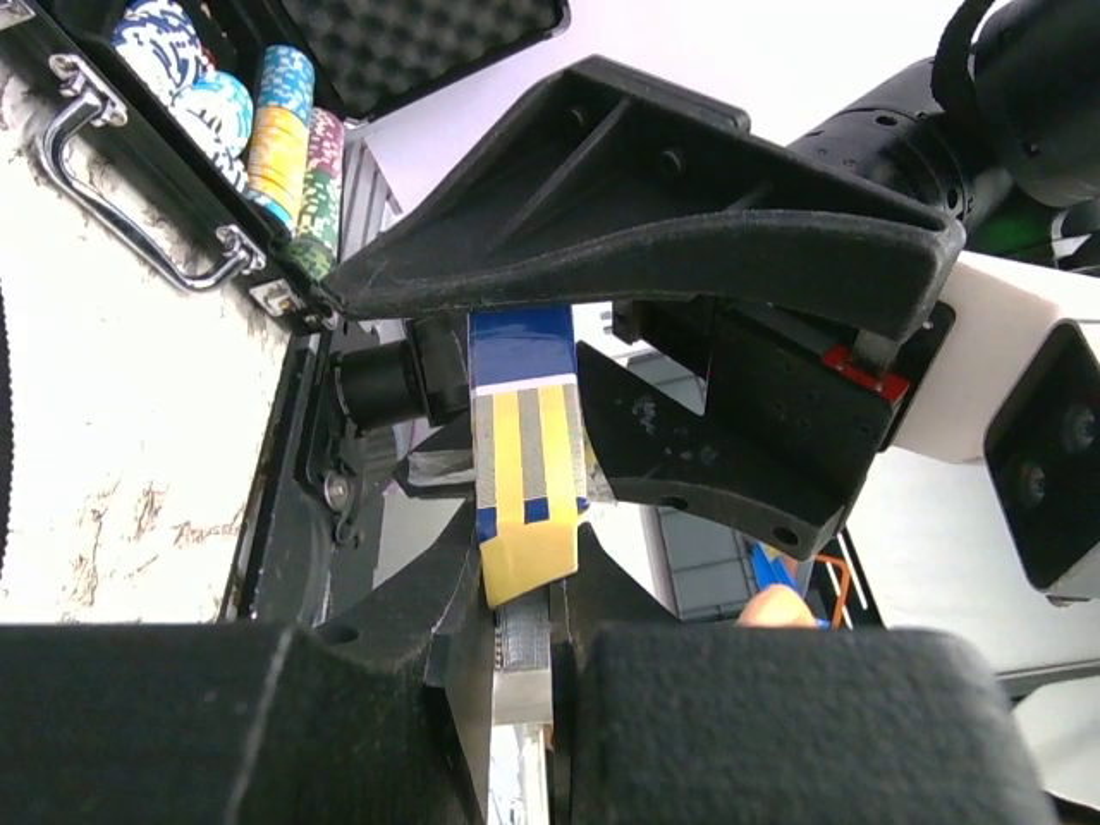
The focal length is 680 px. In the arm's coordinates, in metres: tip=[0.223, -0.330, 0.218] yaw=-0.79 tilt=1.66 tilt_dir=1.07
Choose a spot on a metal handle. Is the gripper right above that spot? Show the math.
Metal handle: at (97, 107)
Where the gripper would land: (525, 506)
Offset right in the image ≈ -0.111 m
Offset up in the image ≈ 0.205 m
Image right, in the arm's axes = (cos(yaw), sin(yaw)) = (cos(-0.79), sin(-0.79)) = (0.704, -0.710)
Image up, in the arm's axes = (-sin(yaw), cos(yaw)) = (0.710, 0.704)
Move = offset right × image right + offset up × image up = -0.111 × (0.704, -0.710) + 0.205 × (0.710, 0.704) = (0.067, 0.223) m
New position = tip + move = (0.223, -0.330) + (0.067, 0.223) = (0.290, -0.107) m
Length of the move = √(0.067² + 0.223²) = 0.233 m
Lined up (within 0.02 m)? 0.233 ≥ 0.02, so no
